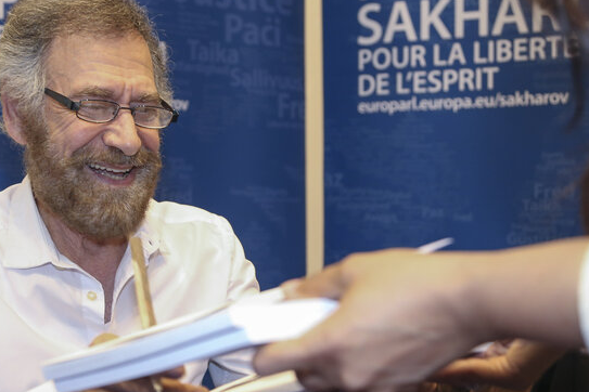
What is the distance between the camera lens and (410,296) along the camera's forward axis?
653 mm

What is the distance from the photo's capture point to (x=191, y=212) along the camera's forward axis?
2.17m

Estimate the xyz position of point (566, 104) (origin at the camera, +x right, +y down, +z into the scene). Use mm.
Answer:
(1039, -350, 3111)

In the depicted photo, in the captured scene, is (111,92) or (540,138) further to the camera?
(540,138)

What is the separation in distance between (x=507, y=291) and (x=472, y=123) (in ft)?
8.79

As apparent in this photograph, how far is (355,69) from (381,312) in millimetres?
2835

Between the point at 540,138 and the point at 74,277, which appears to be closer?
the point at 74,277

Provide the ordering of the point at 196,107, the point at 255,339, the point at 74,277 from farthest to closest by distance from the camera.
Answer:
the point at 196,107
the point at 74,277
the point at 255,339

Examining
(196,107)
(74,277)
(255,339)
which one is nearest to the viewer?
(255,339)

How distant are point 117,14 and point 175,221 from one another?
0.55m

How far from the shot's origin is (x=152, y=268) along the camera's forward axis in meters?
1.96

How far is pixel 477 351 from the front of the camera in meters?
1.05

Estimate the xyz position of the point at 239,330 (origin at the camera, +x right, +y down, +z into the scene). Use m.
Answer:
(-0.05, 0.12, 0.70)

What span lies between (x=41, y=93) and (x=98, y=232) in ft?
1.24

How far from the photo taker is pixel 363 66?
3.39 m

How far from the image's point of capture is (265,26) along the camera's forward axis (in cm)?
331

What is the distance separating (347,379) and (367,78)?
2.80 m

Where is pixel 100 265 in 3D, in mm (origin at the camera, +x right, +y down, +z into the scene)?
(-472, 170, 1922)

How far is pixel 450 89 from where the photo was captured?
3.25m

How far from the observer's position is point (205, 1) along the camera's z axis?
123 inches

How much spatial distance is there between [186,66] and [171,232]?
1.17 m

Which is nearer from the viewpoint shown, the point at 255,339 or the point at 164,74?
the point at 255,339

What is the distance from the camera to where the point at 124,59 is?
6.30 ft
